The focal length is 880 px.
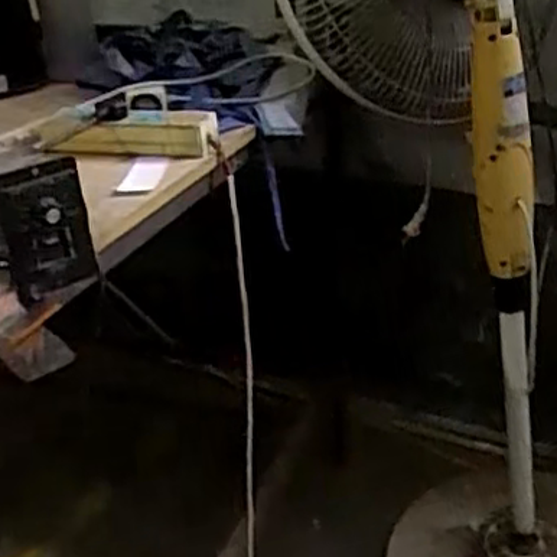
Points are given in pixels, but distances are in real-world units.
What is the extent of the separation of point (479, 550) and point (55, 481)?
0.678 metres

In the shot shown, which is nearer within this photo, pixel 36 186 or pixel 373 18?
pixel 36 186

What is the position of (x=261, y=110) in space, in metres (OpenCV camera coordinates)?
(-0.017, -0.182, 0.947)

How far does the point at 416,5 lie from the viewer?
36.64 inches

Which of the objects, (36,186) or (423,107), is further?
(423,107)

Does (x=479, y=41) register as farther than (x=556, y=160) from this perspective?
No

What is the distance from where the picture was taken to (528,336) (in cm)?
107.5

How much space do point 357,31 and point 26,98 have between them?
1.313ft

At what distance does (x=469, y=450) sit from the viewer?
142.5cm

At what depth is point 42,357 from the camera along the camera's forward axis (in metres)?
0.693

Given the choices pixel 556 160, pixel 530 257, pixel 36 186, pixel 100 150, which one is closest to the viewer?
pixel 36 186

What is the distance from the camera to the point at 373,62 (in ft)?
3.208

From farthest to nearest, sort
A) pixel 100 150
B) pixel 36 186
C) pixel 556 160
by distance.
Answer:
pixel 556 160
pixel 100 150
pixel 36 186

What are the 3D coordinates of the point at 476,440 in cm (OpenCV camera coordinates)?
(32.6, 26.6, 143.0)

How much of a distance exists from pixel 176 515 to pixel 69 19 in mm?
796

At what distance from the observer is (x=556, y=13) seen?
1056mm

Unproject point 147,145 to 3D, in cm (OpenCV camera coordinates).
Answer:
(-12.7, -13.2, 87.5)

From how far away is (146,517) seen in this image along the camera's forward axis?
147.7 centimetres

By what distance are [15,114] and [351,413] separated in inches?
28.80

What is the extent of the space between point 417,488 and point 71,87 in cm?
77.0

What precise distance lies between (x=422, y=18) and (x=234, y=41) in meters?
0.274

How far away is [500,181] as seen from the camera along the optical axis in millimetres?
969

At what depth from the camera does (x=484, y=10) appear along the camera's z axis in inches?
35.59
